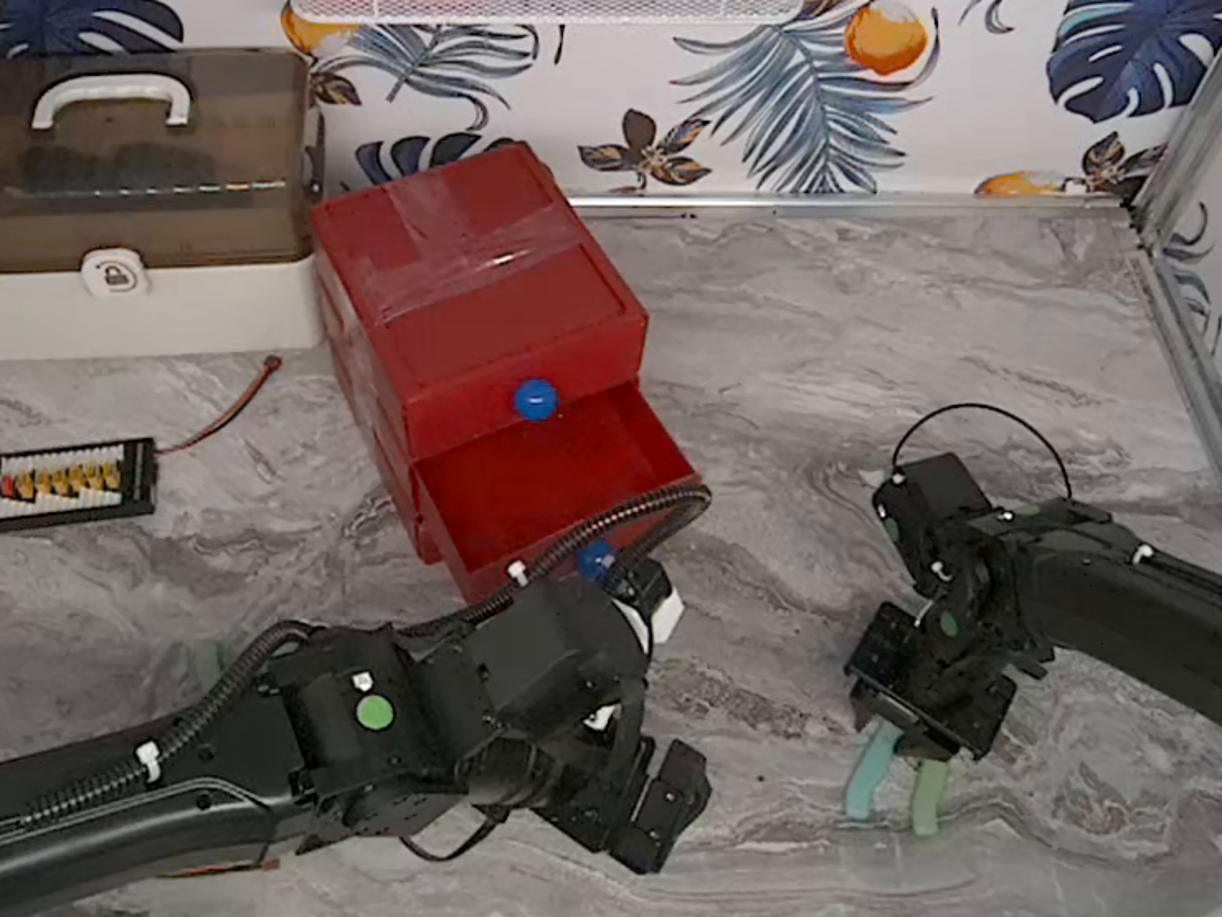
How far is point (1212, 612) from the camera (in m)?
0.550
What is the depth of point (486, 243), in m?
0.911
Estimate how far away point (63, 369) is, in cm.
111.0
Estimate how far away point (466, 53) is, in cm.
114.3
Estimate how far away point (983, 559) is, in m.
0.683
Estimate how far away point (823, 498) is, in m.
1.031
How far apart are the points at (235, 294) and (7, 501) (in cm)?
25.1
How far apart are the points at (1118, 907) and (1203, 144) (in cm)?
70.2
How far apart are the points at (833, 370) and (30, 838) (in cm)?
83.4
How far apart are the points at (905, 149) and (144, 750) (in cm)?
100.2
